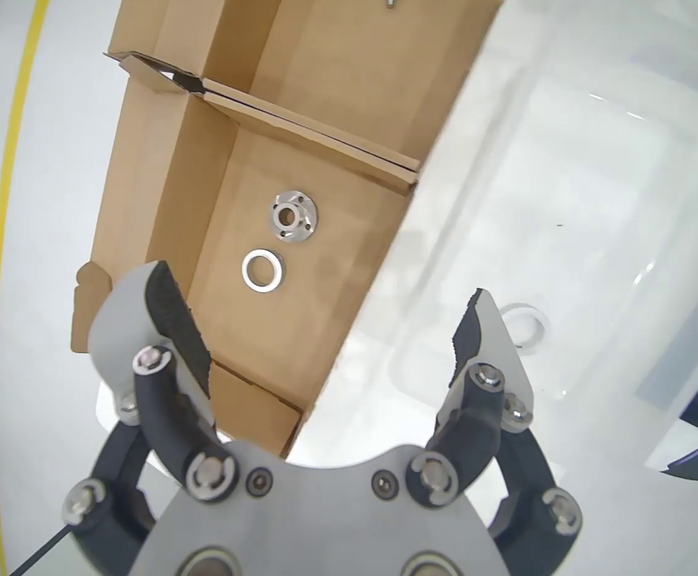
depth of pixel (7, 108) (millimetres) = 1108
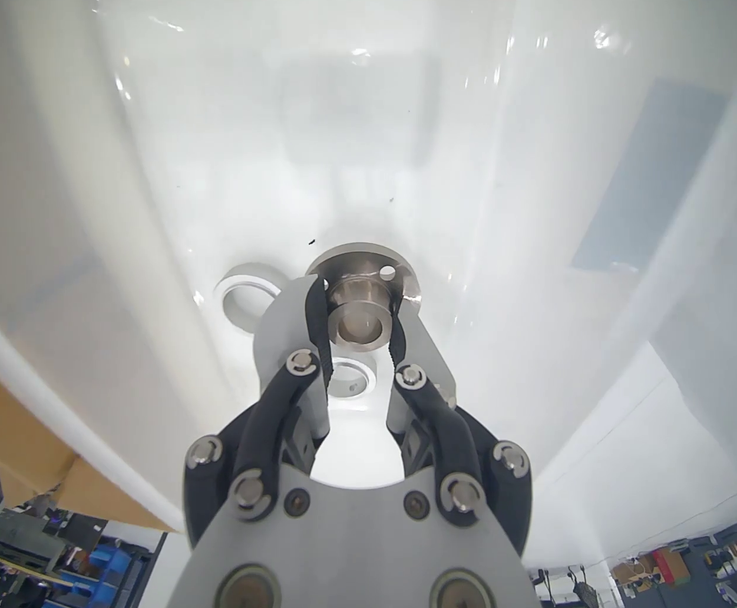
depth of the metal flanged bushing seen at (366, 291) (millimetres) = 126
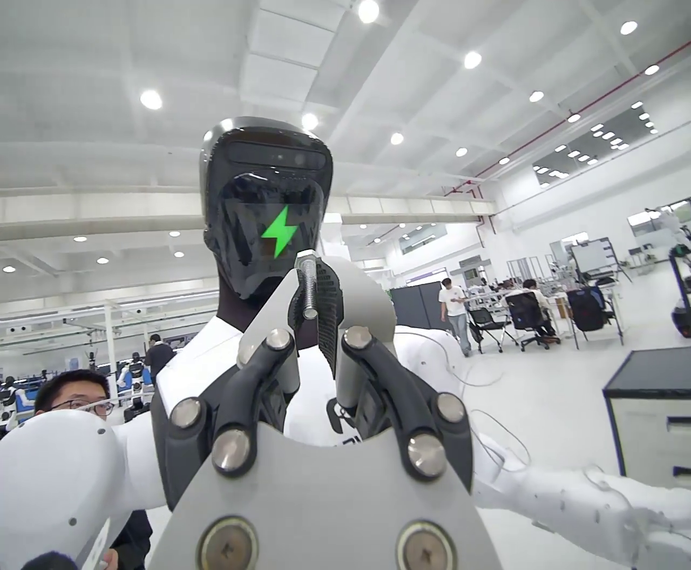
depth of pixel (351, 15) (millimetres) = 2838
